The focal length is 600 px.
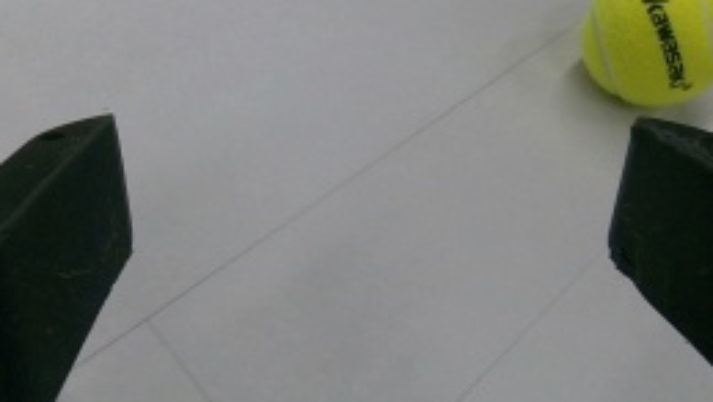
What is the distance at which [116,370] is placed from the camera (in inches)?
7.51

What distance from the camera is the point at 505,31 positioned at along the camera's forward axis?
328 millimetres

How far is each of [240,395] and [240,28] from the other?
0.19m

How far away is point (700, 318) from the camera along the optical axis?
0.273 feet

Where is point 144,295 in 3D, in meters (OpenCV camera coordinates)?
(-0.075, 0.033, 0.207)

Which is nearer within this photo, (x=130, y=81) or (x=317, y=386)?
(x=317, y=386)

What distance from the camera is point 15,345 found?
0.07 meters

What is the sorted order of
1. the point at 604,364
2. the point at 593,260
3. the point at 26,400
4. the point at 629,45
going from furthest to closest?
the point at 629,45
the point at 593,260
the point at 604,364
the point at 26,400

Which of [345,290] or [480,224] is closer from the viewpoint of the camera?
[345,290]

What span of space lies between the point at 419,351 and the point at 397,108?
11.9cm

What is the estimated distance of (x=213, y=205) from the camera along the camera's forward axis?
0.769 ft

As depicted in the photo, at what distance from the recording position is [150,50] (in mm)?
283

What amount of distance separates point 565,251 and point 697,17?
114 mm

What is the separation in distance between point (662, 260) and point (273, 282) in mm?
150

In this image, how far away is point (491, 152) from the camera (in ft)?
0.89

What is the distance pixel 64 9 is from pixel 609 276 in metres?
0.28

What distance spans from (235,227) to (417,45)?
0.473 ft

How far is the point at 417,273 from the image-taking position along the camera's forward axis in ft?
0.75

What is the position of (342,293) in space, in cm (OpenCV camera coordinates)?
(-0.5, 3.4, 22.0)

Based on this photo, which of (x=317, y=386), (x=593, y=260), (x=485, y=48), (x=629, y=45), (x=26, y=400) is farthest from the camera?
(x=485, y=48)

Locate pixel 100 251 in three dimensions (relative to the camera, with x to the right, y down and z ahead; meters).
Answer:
(-0.039, 0.008, 0.089)

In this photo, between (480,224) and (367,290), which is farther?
(480,224)

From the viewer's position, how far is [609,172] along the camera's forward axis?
0.28 m
